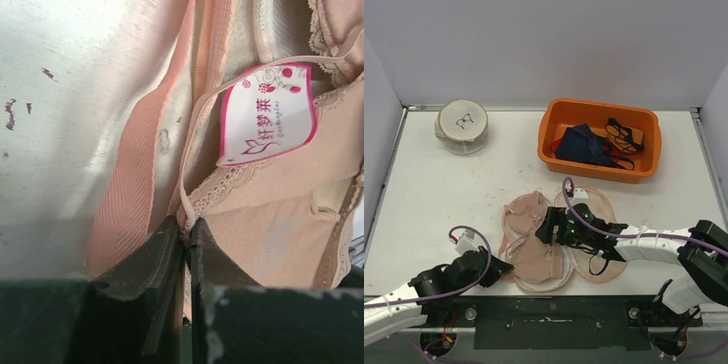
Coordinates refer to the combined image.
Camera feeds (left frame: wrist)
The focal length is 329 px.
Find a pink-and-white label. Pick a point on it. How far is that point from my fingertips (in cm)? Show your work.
Where the fingertips would meet: at (187, 223), depth ≈ 14.9 cm
Pink-and-white label: at (267, 115), depth ≈ 15.8 cm
Forward = object depth - fingertip depth = 15.8 - 14.9 = 0.9 cm
Right of the fingertips ≈ 3.8 cm
Down from the fingertips ≈ -5.1 cm
Distance = √(forward² + right² + down²) = √(0.9² + 3.8² + (-5.1)²) = 6.4 cm
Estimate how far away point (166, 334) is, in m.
0.08
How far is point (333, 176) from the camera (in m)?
0.20
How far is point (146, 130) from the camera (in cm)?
12.2
